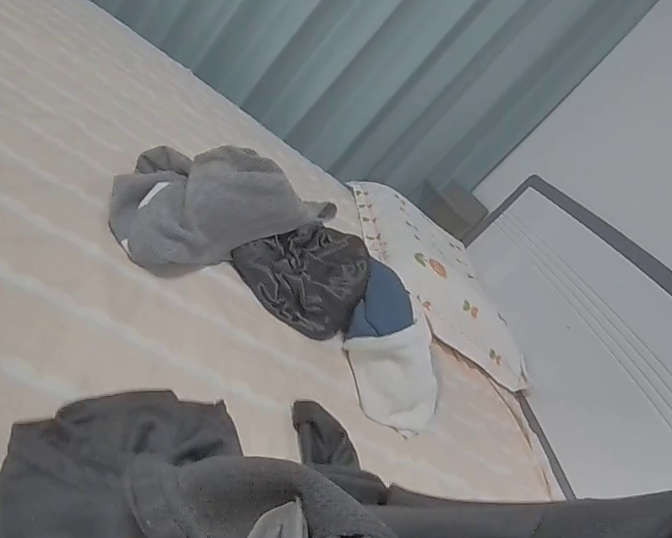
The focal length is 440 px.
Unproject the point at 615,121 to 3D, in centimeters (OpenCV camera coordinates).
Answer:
(91.1, -48.7, 126.0)

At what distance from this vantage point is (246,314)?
0.477 meters

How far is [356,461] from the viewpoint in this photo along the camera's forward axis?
0.382m

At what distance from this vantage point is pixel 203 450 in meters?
0.284

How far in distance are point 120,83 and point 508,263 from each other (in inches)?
43.49

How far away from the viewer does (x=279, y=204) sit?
0.517m

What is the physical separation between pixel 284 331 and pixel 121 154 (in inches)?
12.52

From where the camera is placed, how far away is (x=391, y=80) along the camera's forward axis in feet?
4.977

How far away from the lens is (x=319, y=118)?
1564 millimetres

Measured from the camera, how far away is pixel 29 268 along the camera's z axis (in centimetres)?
30.0

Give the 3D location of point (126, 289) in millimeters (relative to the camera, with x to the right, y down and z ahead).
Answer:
(-188, 17, 367)

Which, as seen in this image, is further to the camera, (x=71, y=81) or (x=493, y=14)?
(x=493, y=14)

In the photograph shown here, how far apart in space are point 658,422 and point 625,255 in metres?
0.427

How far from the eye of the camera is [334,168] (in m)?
1.685

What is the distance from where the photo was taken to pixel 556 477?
74.5 centimetres

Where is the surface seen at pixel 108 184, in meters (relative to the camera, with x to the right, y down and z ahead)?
(-0.259, -0.099, 0.460)

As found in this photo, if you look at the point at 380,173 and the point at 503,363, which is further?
the point at 380,173

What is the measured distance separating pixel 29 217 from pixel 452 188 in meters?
1.612

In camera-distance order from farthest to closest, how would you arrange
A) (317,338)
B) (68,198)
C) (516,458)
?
(516,458) > (317,338) > (68,198)

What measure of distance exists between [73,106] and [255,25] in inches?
41.39

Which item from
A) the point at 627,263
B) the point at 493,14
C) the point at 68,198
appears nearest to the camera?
the point at 68,198

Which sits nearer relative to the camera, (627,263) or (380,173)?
(627,263)

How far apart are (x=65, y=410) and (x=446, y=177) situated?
170.9 centimetres
